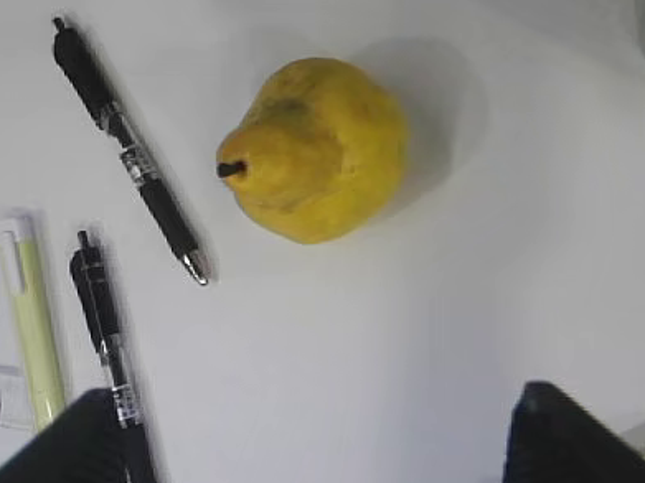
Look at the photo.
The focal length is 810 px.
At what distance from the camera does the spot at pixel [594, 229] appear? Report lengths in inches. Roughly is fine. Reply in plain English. In this image, the depth of the spot at pixel [594, 229] is roughly 13in.
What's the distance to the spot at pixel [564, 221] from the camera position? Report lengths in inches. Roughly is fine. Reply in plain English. From the viewpoint of this photo, the spot at pixel [564, 221] is 13in away.
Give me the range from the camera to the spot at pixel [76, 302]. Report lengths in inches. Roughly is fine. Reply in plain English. In camera coordinates, the spot at pixel [76, 302] has a depth of 15in.
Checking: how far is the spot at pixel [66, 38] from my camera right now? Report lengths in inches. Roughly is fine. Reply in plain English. The spot at pixel [66, 38] is at a depth of 15in.
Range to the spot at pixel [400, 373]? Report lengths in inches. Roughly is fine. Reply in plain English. The distance from the camera to the spot at pixel [400, 373] comes out to 14in.
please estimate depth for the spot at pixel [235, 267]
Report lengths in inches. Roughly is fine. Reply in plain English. The spot at pixel [235, 267] has a depth from the camera of 15in.
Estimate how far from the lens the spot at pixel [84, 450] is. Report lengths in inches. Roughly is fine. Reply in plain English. In this image, the depth of the spot at pixel [84, 450] is roughly 4in.
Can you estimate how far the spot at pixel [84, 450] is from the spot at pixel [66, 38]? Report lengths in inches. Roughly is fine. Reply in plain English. Measured in 3D, the distance from the spot at pixel [66, 38] to the spot at pixel [84, 450] is 13in.
